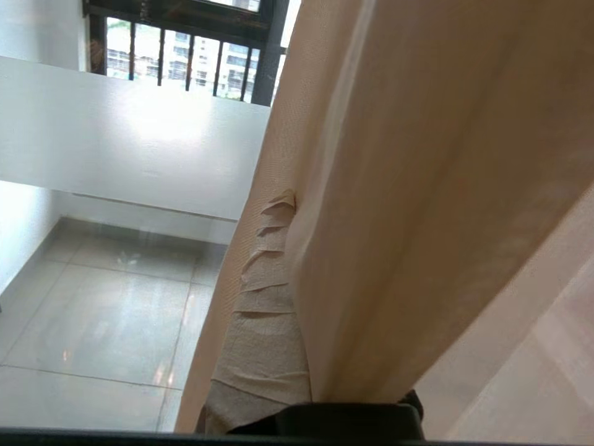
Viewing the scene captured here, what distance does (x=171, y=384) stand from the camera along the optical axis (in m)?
1.289

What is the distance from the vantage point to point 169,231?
1.733 metres

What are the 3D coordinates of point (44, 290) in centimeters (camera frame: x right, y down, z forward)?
(-96.2, 25.8, 143.1)

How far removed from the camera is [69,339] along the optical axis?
1.314 meters

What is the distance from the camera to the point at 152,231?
173.4 centimetres

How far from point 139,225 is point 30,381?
0.739 m

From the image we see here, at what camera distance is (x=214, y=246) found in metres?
1.801

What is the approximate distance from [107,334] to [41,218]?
0.545m

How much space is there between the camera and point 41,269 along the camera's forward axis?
1497 millimetres

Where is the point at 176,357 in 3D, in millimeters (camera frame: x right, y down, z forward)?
(-425, 479, 1368)

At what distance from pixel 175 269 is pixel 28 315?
56.9cm

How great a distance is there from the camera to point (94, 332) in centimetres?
136.4

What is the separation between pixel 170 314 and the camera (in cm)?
149.9

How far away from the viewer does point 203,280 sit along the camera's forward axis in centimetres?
166.6

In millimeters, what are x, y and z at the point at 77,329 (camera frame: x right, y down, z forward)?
(-788, 382, 1353)
